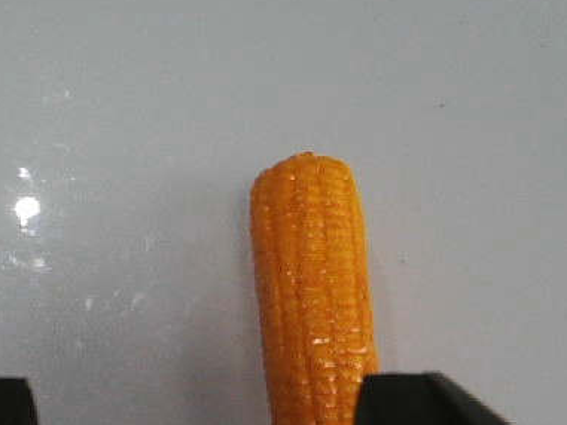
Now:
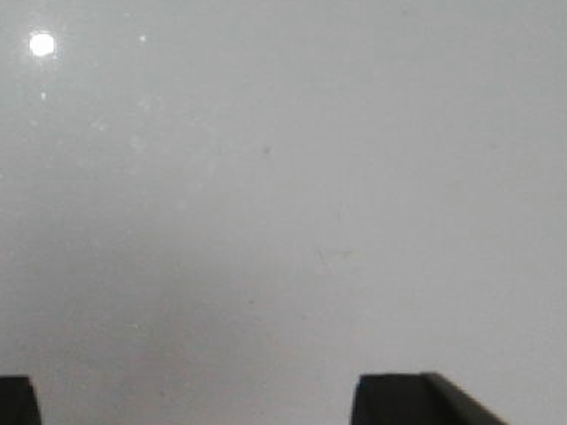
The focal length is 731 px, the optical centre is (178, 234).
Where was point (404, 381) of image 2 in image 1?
on the gripper
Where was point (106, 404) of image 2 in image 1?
out of view
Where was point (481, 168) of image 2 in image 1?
out of view
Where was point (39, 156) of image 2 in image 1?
out of view
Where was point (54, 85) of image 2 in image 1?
out of view
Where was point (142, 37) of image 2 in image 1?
[85, 320]
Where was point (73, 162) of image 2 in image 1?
out of view
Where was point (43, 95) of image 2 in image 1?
out of view
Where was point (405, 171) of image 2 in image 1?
out of view
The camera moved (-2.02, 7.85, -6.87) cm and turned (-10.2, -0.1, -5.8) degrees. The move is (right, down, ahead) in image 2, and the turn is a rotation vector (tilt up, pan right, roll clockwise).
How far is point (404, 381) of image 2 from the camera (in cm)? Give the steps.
In image 1: it moves with the camera, so can't triangulate
Estimated depth ≈ 10.6 cm
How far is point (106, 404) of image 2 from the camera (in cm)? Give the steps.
In image 1: out of view, so can't triangulate
Estimated depth ≈ 32.6 cm
